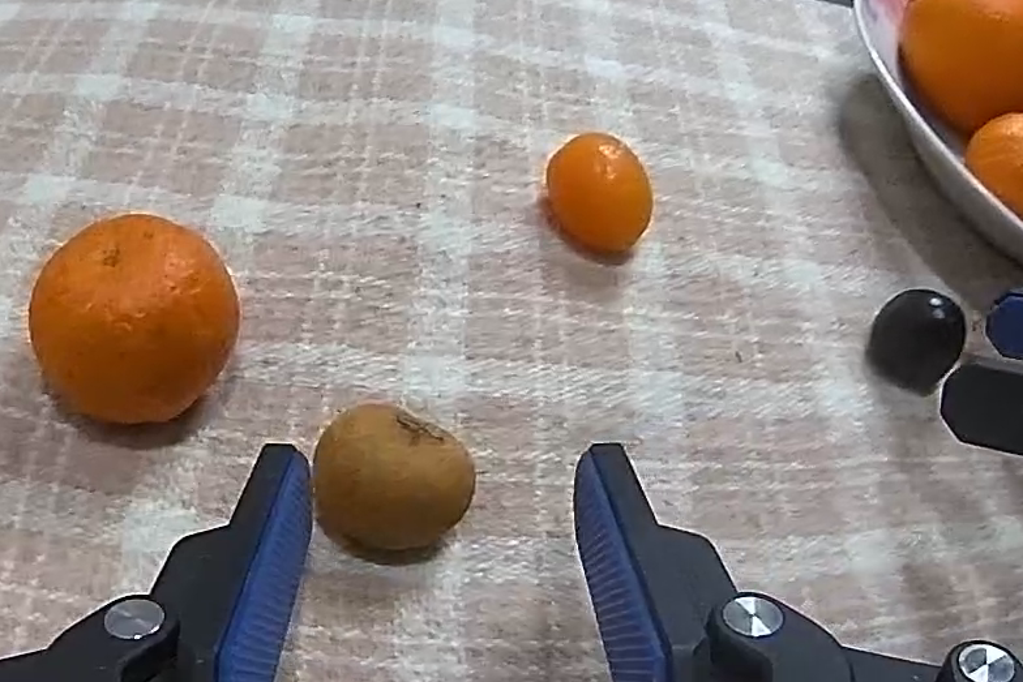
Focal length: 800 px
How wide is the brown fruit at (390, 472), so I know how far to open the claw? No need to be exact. 3 centimetres
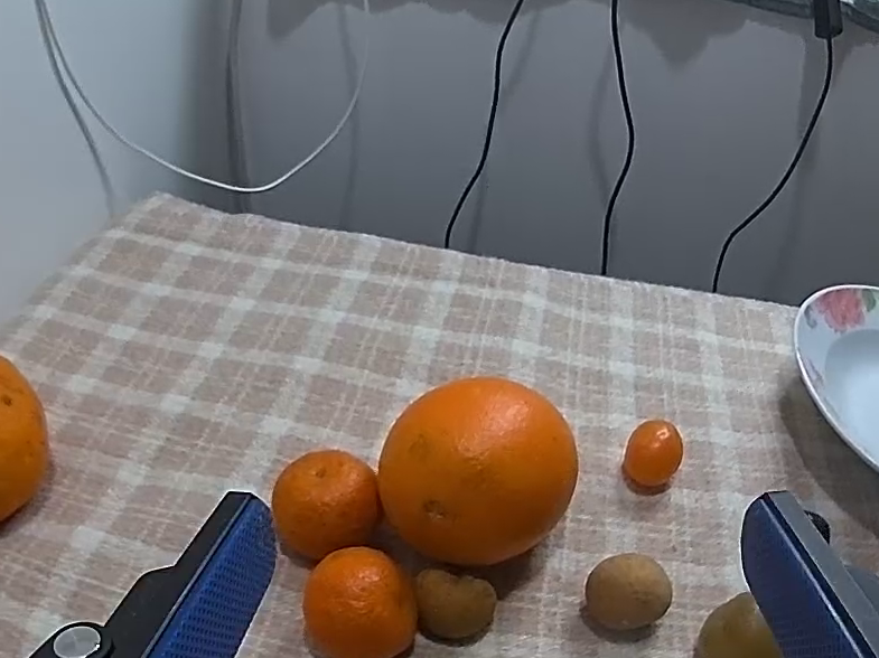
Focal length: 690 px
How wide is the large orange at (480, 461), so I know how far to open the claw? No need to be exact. 6 centimetres
